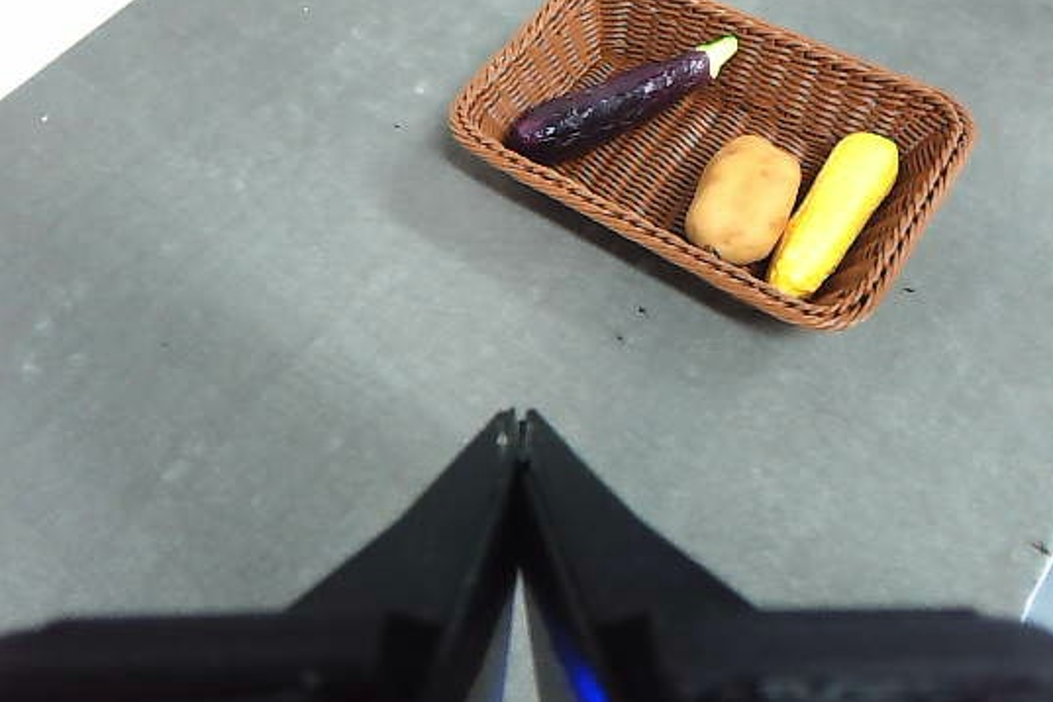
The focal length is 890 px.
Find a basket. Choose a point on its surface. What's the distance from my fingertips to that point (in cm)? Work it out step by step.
Where the fingertips would meet: at (516, 440), depth: about 13.3 cm
Basket: at (791, 91), depth: about 61.5 cm
Forward = object depth - fingertip depth = 61.5 - 13.3 = 48.2 cm
Right of the fingertips: about 18.9 cm
Down from the fingertips: about -14.4 cm
Total distance = sqrt(forward^2 + right^2 + down^2) = sqrt(48.2^2 + 18.9^2 + (-14.4)^2) = 53.7 cm
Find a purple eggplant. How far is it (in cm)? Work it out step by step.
Location: (565, 126)
Opposite edges: (510, 146), (718, 69)
Size in pixels = sqrt((718 - 510)^2 + (146 - 69)^2) = 222 px
Real size: about 15.7 cm
Depth = focal length * real size / size in pixels = 890 * 15.7 / 222 = 62.9 cm
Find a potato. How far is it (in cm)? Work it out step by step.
Location: (748, 189)
Opposite edges: (701, 177), (786, 220)
Size in pixels = sqrt((786 - 701)^2 + (220 - 177)^2) = 95 px
Real size: about 6.1 cm
Depth = focal length * real size / size in pixels = 890 * 6.1 / 95 = 57.1 cm
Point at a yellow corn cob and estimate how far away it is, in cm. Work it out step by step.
Location: (857, 175)
Opposite edges: (805, 196), (859, 229)
Size in pixels = sqrt((859 - 805)^2 + (229 - 196)^2) = 63 px
Real size: about 3.7 cm
Depth = focal length * real size / size in pixels = 890 * 3.7 / 63 = 52.3 cm
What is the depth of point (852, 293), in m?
0.485
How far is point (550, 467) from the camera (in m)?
0.110
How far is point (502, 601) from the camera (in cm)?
11.6
